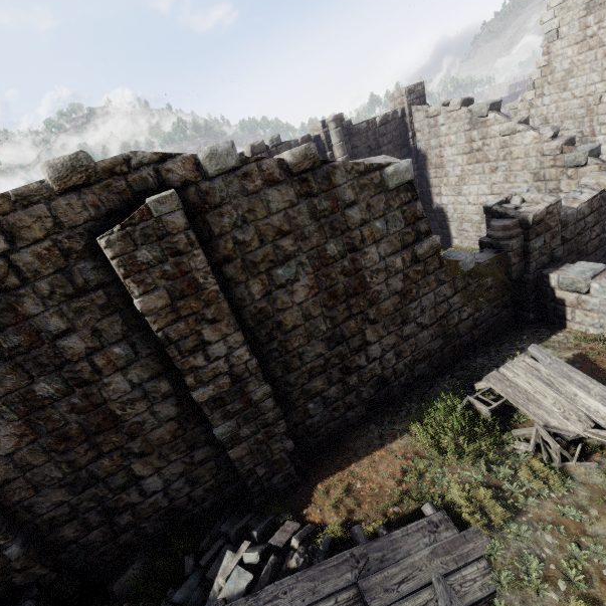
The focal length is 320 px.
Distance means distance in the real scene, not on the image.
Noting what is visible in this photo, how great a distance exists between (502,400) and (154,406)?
287 inches

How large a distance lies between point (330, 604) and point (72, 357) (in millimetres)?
5391

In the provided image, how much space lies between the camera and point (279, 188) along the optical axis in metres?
6.01

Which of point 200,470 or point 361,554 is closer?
point 361,554

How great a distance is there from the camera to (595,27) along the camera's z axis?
13092mm

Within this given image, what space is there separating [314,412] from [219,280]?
3985 mm

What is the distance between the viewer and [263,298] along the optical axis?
6.46m

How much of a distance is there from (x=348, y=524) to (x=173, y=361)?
4654mm

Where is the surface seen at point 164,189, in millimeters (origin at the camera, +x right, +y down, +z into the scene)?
(-2250, -1844, 5241)

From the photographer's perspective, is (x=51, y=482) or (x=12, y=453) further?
(x=51, y=482)

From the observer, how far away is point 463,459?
6660mm

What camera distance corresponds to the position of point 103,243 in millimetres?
4758

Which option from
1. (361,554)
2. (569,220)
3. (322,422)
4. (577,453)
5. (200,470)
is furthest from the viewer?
(569,220)

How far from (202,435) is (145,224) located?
437 cm

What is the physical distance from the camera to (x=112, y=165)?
488cm

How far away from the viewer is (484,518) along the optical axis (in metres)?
5.43

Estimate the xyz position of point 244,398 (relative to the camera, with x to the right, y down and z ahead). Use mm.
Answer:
(-1169, 1914, 6426)

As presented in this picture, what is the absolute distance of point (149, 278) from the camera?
202 inches

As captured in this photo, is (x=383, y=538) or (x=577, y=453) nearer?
(x=383, y=538)

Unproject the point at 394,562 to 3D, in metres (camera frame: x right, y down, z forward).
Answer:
(1.40, 3.96, 4.86)

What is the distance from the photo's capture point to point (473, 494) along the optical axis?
19.4 feet

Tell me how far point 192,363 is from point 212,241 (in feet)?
7.28

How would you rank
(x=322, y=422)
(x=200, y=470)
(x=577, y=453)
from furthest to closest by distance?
(x=322, y=422), (x=200, y=470), (x=577, y=453)
